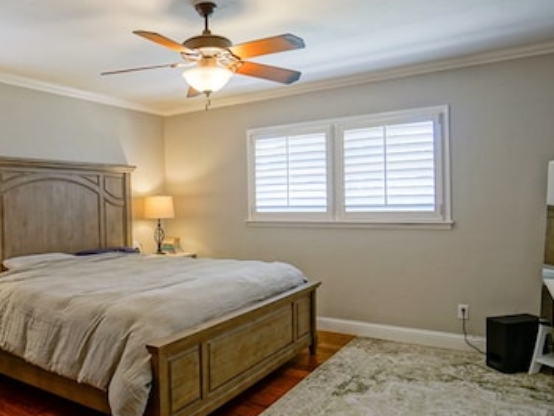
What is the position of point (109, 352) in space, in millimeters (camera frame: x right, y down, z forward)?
(-932, 802, 2524)

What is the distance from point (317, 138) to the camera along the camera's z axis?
201 inches

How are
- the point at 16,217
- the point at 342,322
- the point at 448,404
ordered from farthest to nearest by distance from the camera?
the point at 342,322
the point at 16,217
the point at 448,404

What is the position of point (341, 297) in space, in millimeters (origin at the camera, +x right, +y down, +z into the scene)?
(624, 919, 5058)

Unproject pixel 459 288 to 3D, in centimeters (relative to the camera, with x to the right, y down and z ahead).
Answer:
(158, 72, 459)

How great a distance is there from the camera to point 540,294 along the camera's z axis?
432 centimetres

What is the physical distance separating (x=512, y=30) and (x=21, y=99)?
4.17 meters

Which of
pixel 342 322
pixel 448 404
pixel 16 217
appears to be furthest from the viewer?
pixel 342 322

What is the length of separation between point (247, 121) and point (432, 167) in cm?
202

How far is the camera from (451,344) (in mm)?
4580

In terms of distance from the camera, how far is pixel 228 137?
5.60 m

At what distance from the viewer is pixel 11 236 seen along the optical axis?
4044 millimetres

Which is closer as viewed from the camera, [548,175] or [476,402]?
[476,402]

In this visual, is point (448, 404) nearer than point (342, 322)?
Yes

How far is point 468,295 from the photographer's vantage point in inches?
179

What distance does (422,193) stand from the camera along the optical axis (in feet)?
15.3

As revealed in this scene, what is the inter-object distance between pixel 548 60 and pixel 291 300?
2.82m

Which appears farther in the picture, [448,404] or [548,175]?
[548,175]

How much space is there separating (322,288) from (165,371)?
2.90m

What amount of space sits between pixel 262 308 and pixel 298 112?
2511mm

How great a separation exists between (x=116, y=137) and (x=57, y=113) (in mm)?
824

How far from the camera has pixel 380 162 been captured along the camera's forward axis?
483 centimetres

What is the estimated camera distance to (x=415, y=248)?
4.73 m
